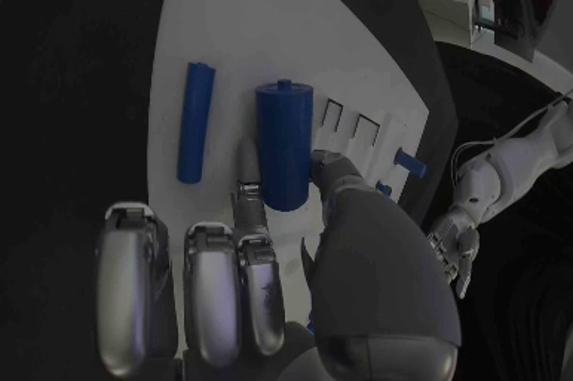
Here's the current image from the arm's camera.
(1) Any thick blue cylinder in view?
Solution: Yes.
